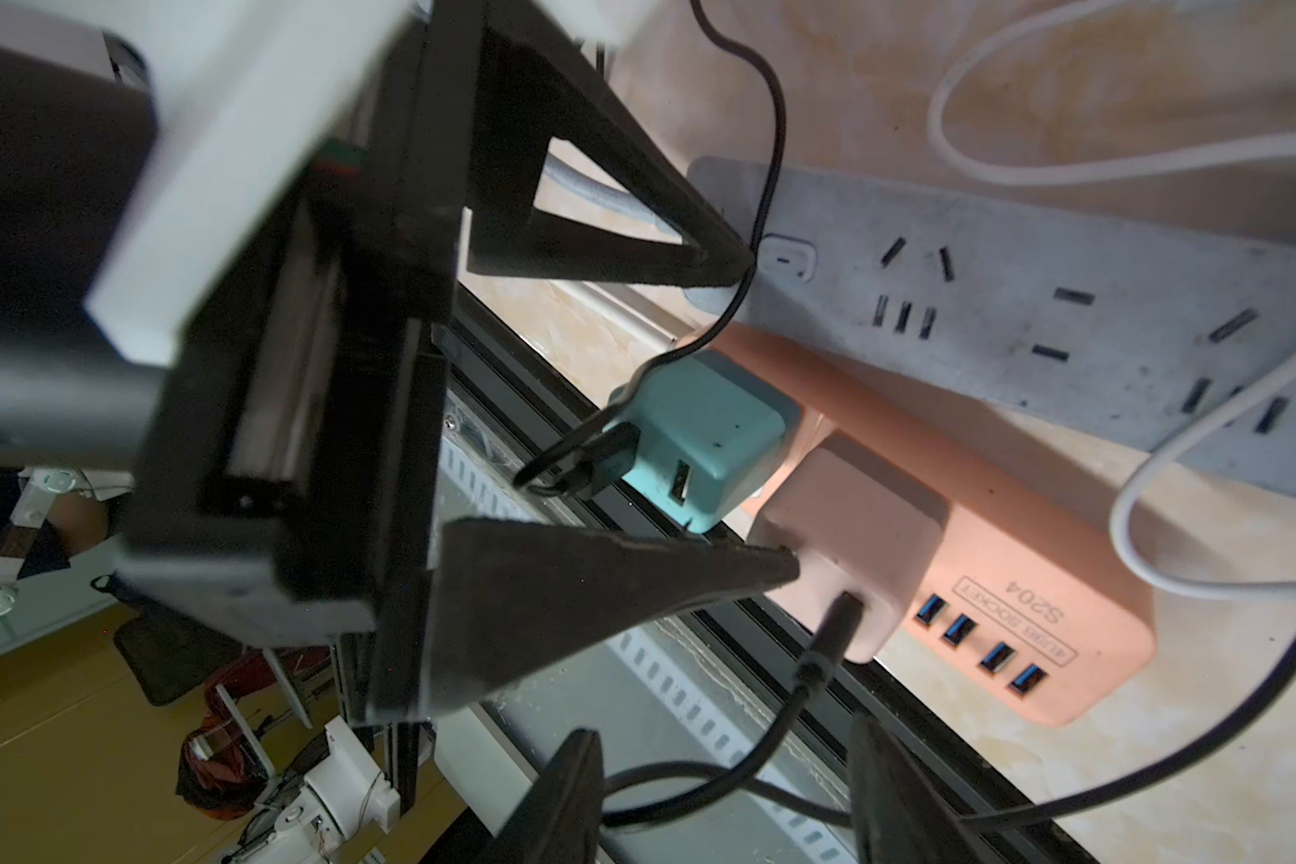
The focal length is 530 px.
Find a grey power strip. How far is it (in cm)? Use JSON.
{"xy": [1099, 323], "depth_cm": 12.0}
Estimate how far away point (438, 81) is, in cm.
9.3
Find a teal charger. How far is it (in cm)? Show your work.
Pixel: (715, 422)
Edges: (655, 504), (748, 372)
Apparent size = sqrt((748 - 655)**2 + (504 - 372)**2) = 161 px
Physical size ~ 4.7 cm
Distance from the camera = focal length * physical size / apparent size = 530 * 4.7 / 161 = 15.5 cm
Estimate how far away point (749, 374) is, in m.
0.165
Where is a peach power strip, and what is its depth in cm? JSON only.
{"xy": [1031, 606], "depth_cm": 15.0}
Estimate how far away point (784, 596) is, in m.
0.137
